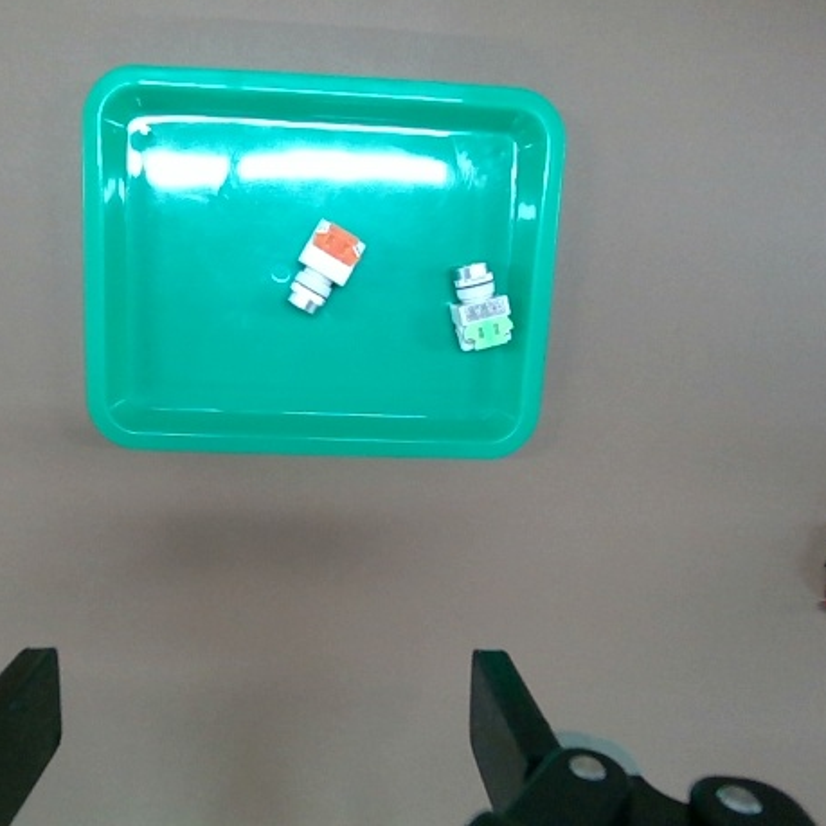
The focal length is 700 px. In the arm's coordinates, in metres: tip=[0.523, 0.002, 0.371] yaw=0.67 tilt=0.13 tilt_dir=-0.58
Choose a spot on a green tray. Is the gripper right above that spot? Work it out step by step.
Green tray: pixel (211, 168)
Where the gripper would land: (277, 380)
Gap right in the image ≈ -0.043 m
Gap up in the image ≈ 0.157 m
Image right, in the arm's axes = (cos(yaw), sin(yaw)) = (cos(0.67), sin(0.67)) = (0.784, 0.621)
Image up, in the arm's axes = (-sin(yaw), cos(yaw)) = (-0.621, 0.784)
Move = gap right · image right + gap up · image up = -0.043 · (0.784, 0.621) + 0.157 · (-0.621, 0.784) = (-0.131, 0.096) m
Target = tip + move = (0.523, 0.002) + (-0.131, 0.096) = (0.392, 0.098) m
Length of the move = √((-0.131)² + 0.096²) = 0.162 m
Lined up (within 0.02 m)? 0.162 ≥ 0.02, so no
